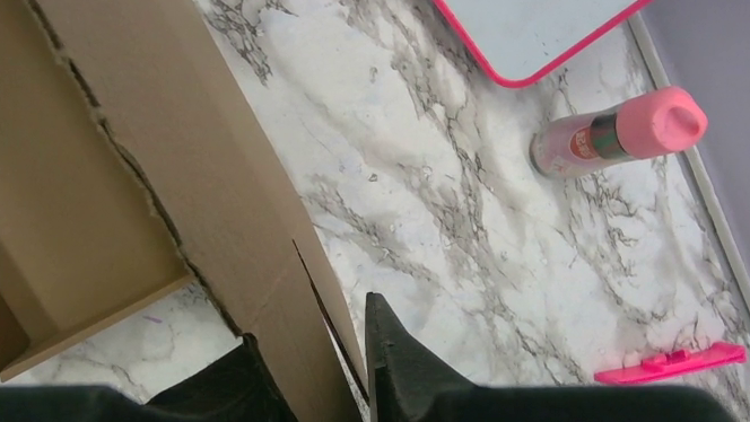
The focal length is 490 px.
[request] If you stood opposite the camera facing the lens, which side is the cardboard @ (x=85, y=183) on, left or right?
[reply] right
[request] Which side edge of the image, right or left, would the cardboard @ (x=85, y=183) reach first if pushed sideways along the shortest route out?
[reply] left
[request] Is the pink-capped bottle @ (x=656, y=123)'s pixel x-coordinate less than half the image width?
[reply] no
